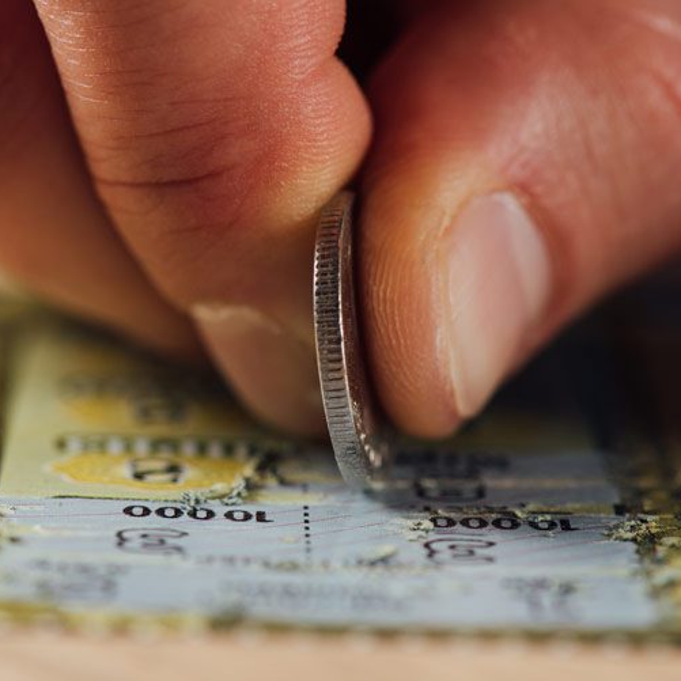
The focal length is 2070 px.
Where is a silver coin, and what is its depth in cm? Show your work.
Position in the image: (344, 350)
Edges: (328, 205), (360, 483)
Size in pixels = √((360 - 328)² + (483 - 205)²) = 280 px
Actual size ≈ 1.9 cm
Depth = focal length · actual size / size in pixels = 2070 · 1.9 / 280 = 14.0 cm
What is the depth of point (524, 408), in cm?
16.9
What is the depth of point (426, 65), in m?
0.155
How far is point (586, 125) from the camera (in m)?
0.157
